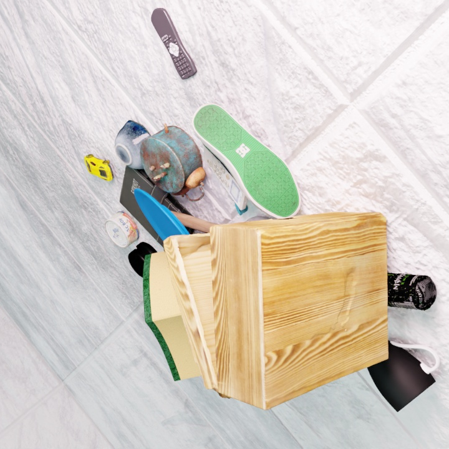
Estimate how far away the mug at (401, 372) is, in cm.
96.1
